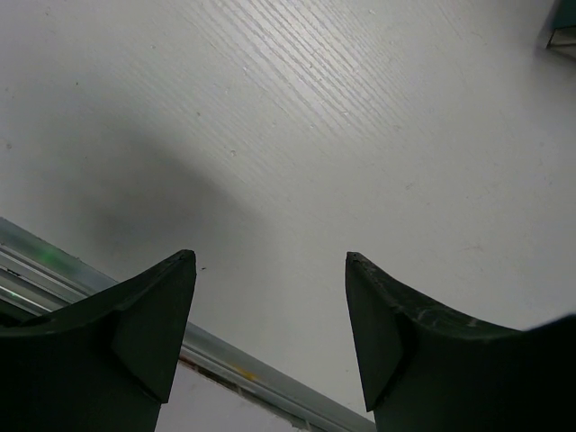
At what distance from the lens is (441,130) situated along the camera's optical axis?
0.273 m

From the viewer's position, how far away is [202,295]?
0.286m

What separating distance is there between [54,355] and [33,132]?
21.5 centimetres

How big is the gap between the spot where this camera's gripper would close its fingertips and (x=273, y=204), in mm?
123

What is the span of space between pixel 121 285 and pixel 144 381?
2.7 cm

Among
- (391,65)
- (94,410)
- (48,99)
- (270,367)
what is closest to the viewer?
(94,410)

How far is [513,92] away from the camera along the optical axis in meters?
0.272

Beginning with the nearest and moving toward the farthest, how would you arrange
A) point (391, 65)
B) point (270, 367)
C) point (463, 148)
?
point (391, 65) → point (463, 148) → point (270, 367)

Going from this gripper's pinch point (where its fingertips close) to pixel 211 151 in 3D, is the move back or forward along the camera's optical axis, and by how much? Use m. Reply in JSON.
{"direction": "forward", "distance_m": 0.096}

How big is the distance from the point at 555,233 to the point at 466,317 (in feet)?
1.101

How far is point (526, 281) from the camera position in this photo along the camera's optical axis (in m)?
0.350

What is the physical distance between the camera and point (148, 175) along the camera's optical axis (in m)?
0.243

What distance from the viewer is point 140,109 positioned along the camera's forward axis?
0.227 metres

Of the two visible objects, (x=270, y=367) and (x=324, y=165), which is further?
(x=270, y=367)

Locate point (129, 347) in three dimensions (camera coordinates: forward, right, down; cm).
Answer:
(8.6, -3.7, 3.2)

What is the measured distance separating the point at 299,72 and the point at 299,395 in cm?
29.9

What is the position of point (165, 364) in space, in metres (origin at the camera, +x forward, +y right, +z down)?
(0.113, -0.037, 0.047)

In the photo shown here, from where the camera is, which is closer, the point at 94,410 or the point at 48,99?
the point at 94,410

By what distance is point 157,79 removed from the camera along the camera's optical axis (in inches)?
8.77

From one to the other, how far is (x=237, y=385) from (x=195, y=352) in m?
0.059

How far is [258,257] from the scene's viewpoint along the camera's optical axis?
283mm

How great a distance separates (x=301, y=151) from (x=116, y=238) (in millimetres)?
149

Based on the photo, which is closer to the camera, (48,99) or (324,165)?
(48,99)

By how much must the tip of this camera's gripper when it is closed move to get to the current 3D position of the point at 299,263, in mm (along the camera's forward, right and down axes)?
(143, 20, 19)

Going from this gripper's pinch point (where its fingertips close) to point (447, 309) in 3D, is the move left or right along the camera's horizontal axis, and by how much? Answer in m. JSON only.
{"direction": "right", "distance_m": 0.046}

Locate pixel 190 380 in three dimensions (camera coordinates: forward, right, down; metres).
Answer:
(0.311, -0.081, 0.143)

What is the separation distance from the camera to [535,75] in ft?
0.886
